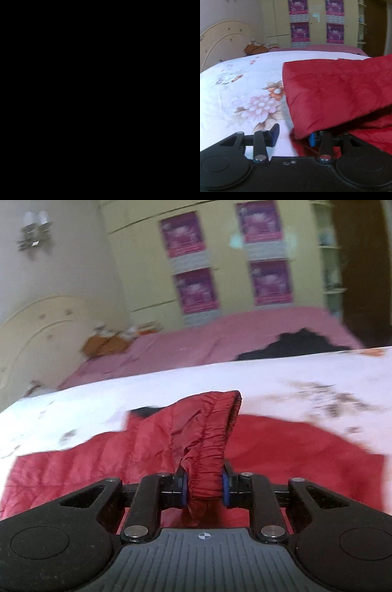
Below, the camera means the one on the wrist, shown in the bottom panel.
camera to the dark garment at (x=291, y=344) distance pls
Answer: Estimated at 0.92 m.
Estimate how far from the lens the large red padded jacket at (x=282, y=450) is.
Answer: Looks like 0.27 m.
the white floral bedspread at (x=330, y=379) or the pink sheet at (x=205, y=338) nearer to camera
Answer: Should be the white floral bedspread.
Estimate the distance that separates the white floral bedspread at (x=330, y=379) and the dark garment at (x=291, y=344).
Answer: Best guess: 0.59 m.
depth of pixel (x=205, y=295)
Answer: Roughly 2.15 m.
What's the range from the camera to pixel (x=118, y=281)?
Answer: It's 2.13 m away.
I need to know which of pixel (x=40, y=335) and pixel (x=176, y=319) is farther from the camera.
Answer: I'd go with pixel (x=176, y=319).
